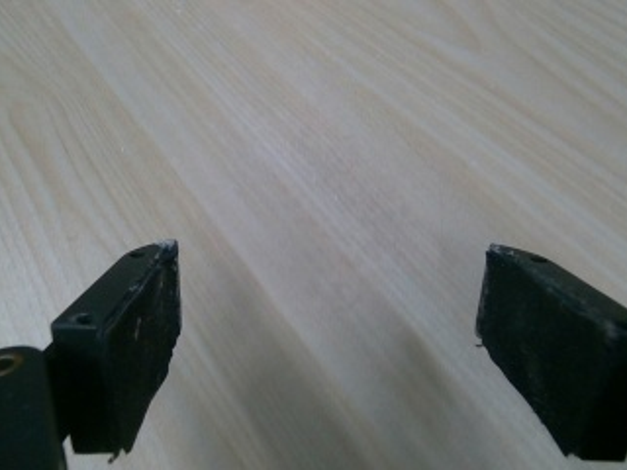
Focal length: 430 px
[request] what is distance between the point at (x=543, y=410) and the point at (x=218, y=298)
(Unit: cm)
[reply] About 8.9cm apart.
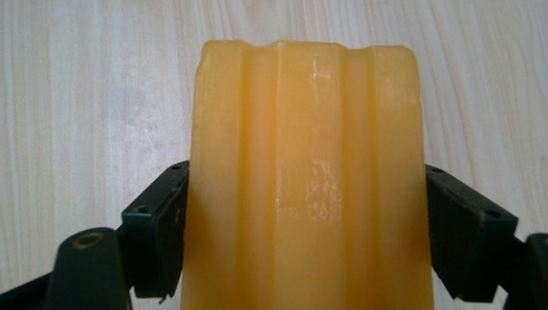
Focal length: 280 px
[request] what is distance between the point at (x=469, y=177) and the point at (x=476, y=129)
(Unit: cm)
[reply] About 3.3cm apart.
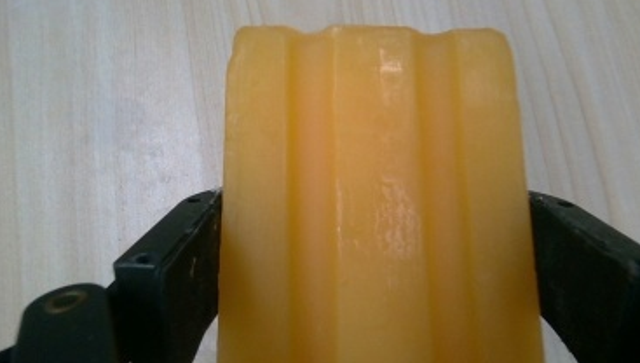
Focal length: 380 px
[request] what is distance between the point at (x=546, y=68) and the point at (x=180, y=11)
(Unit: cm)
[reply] About 18.3cm apart.
